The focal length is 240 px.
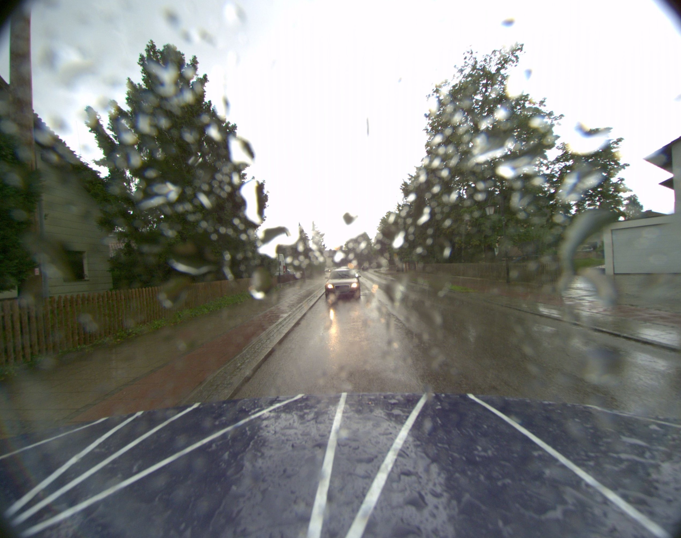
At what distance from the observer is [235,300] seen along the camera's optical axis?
35.8ft

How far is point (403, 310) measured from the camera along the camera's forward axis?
8.88m

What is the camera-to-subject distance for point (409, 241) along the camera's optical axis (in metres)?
27.5

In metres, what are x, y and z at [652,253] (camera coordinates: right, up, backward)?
(14.19, 0.70, -10.85)

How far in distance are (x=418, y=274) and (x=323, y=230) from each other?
1193 inches

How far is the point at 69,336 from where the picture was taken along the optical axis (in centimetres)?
451

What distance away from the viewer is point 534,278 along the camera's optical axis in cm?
1112

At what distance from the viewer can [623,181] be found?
15.0m

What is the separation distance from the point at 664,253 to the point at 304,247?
123ft

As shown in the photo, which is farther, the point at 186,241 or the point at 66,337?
the point at 186,241

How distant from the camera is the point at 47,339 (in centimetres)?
419

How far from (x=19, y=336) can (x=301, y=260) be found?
3734 cm

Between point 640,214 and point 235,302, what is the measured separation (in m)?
59.2

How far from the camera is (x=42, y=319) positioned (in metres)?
4.14

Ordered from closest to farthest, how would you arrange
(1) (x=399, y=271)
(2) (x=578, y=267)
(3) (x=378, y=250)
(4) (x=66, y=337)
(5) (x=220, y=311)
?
1. (4) (x=66, y=337)
2. (5) (x=220, y=311)
3. (2) (x=578, y=267)
4. (1) (x=399, y=271)
5. (3) (x=378, y=250)

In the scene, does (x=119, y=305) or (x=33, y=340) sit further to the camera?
(x=119, y=305)

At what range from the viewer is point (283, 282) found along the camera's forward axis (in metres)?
19.6

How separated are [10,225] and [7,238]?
20 cm

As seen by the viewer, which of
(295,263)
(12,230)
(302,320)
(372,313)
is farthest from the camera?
(295,263)

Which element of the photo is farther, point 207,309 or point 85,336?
point 207,309

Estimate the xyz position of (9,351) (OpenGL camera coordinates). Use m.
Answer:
(-4.89, -1.21, -3.71)

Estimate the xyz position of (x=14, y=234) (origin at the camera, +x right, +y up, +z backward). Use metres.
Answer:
(-5.15, 0.54, -3.98)

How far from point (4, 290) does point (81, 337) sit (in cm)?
134
